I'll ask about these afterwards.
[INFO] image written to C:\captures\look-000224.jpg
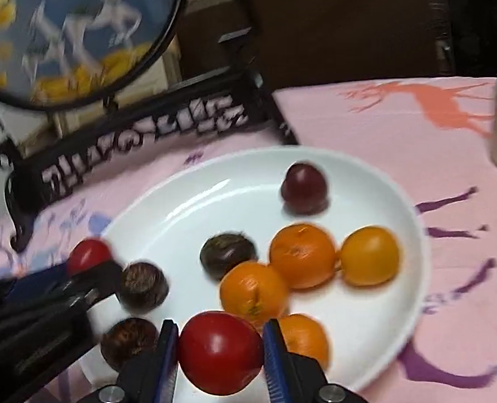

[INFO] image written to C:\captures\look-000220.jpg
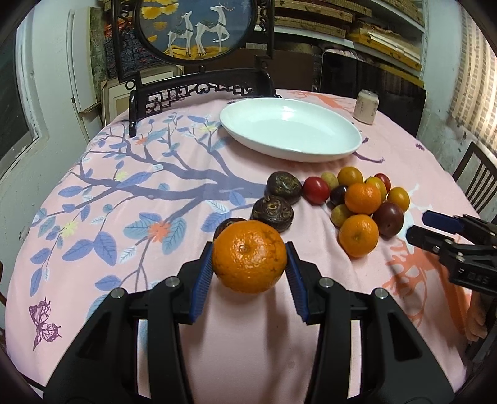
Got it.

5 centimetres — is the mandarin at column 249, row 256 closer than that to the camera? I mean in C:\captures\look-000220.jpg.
Nope.
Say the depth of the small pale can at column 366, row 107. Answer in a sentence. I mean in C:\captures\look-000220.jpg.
It's 40.1 centimetres away.
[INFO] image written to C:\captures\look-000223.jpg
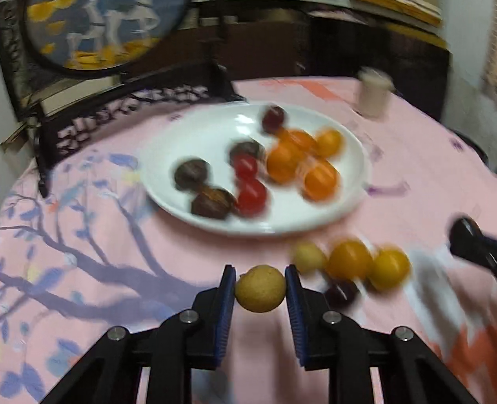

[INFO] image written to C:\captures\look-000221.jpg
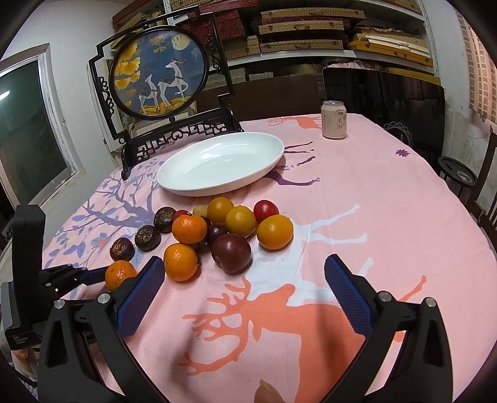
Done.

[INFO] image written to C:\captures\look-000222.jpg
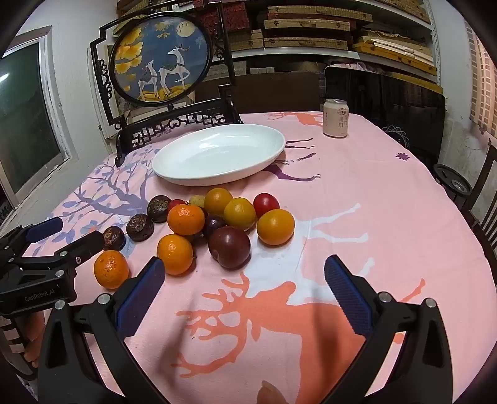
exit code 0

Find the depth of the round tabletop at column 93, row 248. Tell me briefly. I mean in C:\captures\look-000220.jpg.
Looks like 15.5 centimetres.
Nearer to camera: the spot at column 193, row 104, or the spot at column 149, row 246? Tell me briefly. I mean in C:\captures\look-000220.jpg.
Should be the spot at column 149, row 246.
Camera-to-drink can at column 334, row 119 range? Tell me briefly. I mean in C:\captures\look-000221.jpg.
Estimated at 38.5 centimetres.
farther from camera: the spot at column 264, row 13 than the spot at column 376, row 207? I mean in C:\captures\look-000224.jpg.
Yep.
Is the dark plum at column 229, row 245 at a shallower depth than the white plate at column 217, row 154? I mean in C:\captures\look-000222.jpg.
Yep.
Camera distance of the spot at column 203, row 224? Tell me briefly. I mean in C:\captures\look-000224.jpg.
Roughly 30.5 centimetres from the viewpoint.
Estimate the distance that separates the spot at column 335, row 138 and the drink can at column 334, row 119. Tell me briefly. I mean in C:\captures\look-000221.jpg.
Best guess: 4.8 centimetres.
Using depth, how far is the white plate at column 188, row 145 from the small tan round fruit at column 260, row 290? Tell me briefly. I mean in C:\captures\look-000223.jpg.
25.0 centimetres or so.
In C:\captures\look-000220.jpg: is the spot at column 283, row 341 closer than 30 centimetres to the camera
Yep.
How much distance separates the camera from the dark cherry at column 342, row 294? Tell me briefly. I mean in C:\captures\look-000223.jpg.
Around 14.4 centimetres.
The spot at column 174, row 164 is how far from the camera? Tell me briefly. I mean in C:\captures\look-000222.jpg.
Roughly 36.4 centimetres from the viewpoint.
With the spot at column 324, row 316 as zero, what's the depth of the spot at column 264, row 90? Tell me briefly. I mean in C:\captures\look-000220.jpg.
Around 42.2 centimetres deeper.
